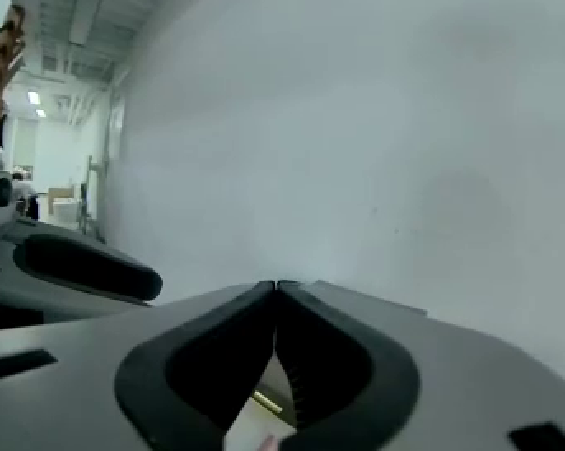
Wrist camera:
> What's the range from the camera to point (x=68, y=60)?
2430 mm
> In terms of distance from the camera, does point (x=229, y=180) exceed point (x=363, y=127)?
yes
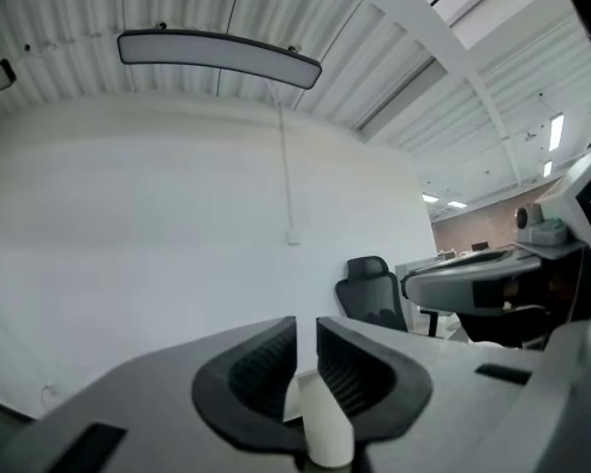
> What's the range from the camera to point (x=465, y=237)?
4410 mm
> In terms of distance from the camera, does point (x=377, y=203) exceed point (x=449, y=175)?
no
